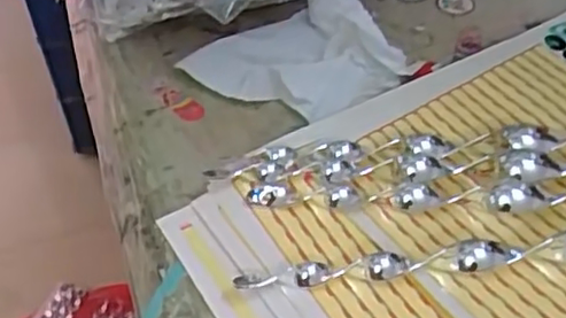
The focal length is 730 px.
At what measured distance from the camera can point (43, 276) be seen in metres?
1.278

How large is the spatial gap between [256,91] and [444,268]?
176 mm

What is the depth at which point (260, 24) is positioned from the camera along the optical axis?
0.521 metres

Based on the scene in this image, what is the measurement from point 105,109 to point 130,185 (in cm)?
6.9

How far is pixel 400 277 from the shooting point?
0.348m

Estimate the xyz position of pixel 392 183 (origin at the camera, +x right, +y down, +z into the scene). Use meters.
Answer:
(0.057, 0.013, 0.382)

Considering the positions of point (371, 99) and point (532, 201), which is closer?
point (532, 201)

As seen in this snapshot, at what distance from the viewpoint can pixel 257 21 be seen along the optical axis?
0.521 metres

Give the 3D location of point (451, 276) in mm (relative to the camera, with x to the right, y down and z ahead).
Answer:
(81, 56, 352)

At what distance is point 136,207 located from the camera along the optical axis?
1.321 ft

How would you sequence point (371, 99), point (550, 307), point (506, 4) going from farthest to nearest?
point (506, 4) > point (371, 99) > point (550, 307)

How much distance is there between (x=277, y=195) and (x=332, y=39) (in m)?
0.141

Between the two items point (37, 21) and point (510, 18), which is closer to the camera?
point (510, 18)

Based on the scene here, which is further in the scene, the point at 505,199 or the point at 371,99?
the point at 371,99

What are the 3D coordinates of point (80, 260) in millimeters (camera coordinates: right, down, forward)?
(-360, 180, 1291)

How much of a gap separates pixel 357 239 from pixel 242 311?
0.070 metres

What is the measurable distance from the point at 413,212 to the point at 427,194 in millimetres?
12

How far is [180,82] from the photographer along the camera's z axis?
47.9 centimetres

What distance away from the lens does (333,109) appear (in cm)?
43.9

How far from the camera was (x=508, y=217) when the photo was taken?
1.234ft

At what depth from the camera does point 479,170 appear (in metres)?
0.383

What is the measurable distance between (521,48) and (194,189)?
0.235 meters

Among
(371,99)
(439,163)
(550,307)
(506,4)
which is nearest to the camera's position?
(550,307)
